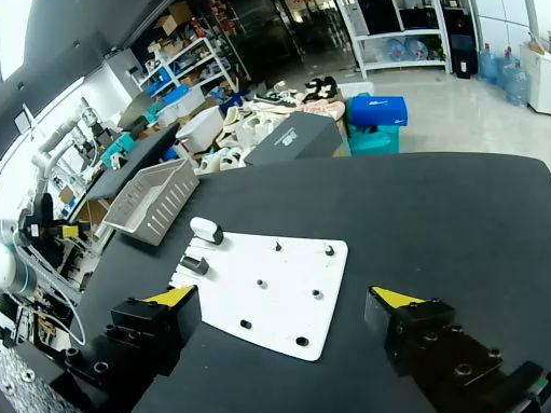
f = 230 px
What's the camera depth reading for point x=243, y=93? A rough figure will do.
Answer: 330 cm, roughly.
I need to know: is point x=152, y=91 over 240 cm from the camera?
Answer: Yes
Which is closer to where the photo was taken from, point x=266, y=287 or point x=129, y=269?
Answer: Point x=266, y=287 is nearer.
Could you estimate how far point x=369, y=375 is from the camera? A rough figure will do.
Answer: Looks like 17 cm.
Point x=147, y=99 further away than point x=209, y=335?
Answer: Yes
